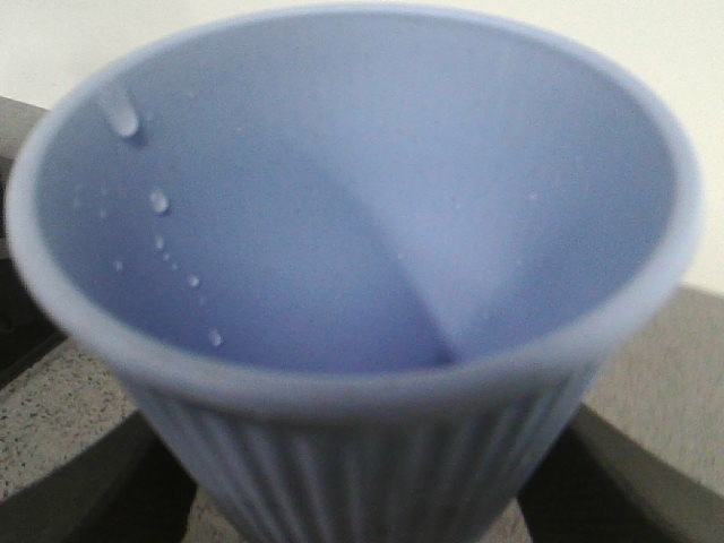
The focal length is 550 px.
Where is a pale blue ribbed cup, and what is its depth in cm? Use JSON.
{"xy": [358, 240], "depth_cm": 13.0}
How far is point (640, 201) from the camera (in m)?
0.070
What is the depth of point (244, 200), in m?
0.113
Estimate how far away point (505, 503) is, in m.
0.083
